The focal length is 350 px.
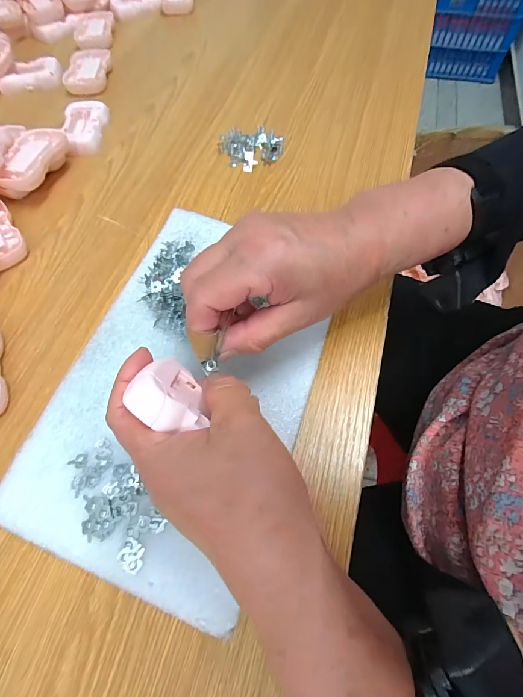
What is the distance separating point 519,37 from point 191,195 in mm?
2293

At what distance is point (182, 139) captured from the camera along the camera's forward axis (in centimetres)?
44.3

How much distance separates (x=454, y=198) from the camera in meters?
0.225

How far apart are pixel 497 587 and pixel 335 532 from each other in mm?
100

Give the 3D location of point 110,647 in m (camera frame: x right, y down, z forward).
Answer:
(-0.091, 0.180, 0.210)

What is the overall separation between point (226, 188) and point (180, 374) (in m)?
0.269

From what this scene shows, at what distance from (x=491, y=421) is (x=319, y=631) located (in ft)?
0.704

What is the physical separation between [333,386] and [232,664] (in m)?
0.189

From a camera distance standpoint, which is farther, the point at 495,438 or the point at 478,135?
the point at 478,135

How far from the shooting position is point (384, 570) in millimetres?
376

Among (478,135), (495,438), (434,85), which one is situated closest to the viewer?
(495,438)

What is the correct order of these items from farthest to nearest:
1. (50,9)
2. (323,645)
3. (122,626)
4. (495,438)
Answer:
(50,9)
(495,438)
(122,626)
(323,645)

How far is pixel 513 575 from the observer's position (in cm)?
21.3

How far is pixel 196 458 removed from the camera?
161 millimetres

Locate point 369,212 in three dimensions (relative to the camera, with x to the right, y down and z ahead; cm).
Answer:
(6.7, -8.6, 21.9)

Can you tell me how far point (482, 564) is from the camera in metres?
0.226

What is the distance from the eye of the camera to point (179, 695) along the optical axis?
0.660 ft

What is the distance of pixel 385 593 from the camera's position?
35.8 centimetres

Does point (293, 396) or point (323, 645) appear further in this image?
point (293, 396)

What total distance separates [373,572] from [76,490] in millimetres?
314

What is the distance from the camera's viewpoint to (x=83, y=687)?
20.3cm

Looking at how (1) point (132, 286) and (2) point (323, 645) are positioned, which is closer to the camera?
(2) point (323, 645)

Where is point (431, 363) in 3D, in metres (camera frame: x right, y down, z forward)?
(0.276, 0.025, 0.567)
